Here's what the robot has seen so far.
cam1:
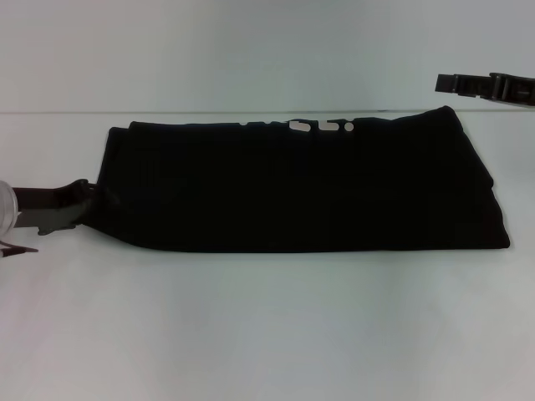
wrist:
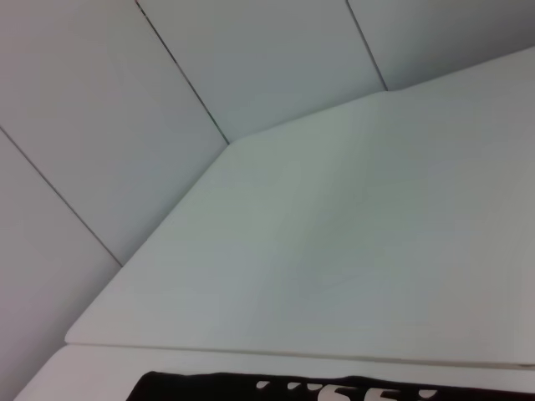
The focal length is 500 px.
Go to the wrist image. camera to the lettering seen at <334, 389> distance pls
0.422 metres.
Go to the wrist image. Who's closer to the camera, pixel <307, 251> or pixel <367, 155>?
Pixel <307, 251>.
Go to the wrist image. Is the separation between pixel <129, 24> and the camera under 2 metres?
Yes.
